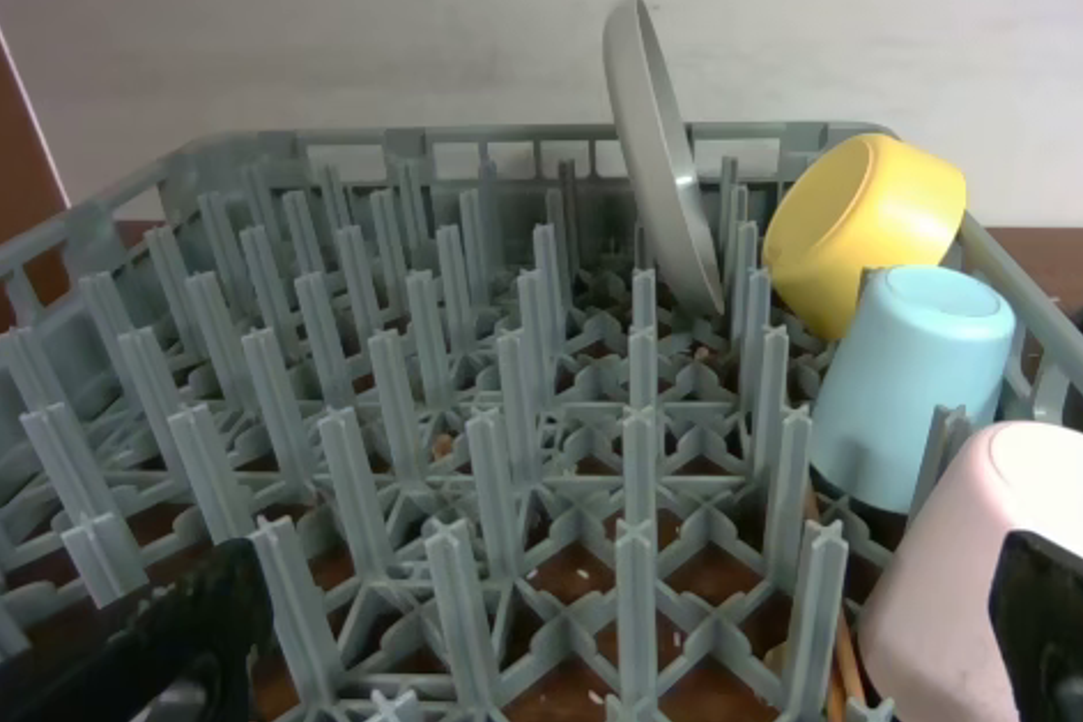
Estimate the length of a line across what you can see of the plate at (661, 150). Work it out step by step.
Actual size: about 16.2 cm
Opposite edges: (620, 4), (697, 311)
Size in pixels = sqrt((697 - 620)^2 + (311 - 4)^2) = 317 px
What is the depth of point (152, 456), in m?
0.367
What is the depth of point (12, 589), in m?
0.294
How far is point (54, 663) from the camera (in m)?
0.064
